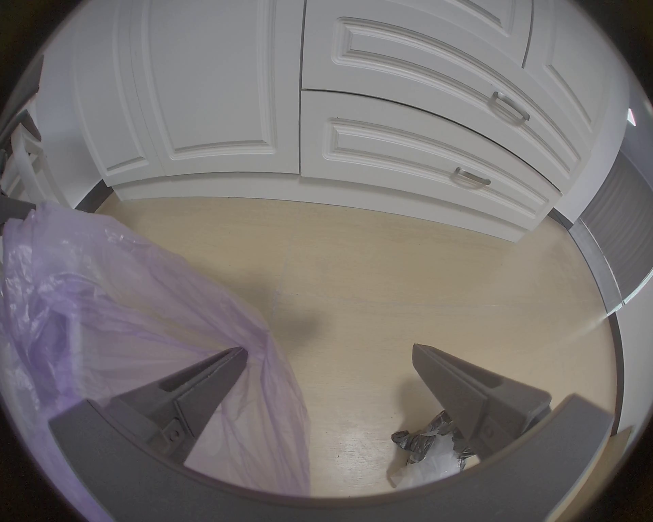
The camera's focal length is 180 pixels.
What's the extra depth of the spot at pixel <301, 181> beyond the spot at pixel <313, 422>?
A: 17.4 inches
B: 8.3 inches
B: 8.3 inches

Check whether the distance from the camera to the spot at pixel <388, 220> is below 42 inches.
A: No
B: Yes
B: Yes

How far is the spot at pixel <461, 190> from me, looking through this camera?
A: 6.5 inches
B: 3.1 inches
C: 13.8 inches
C: 13.8 inches

Need depth of the spot at pixel <310, 157> from the camera.
A: 13.5 inches
B: 6.4 inches
A: 13.5 inches

At what distance from the camera does the spot at pixel <452, 229> appear?
A: 17.8 inches
B: 9.5 inches
A: 17.8 inches

What depth does the camera see the spot at pixel <333, 358> at?
A: 9.7 inches
B: 4.5 inches
C: 20.8 inches
A: 9.7 inches

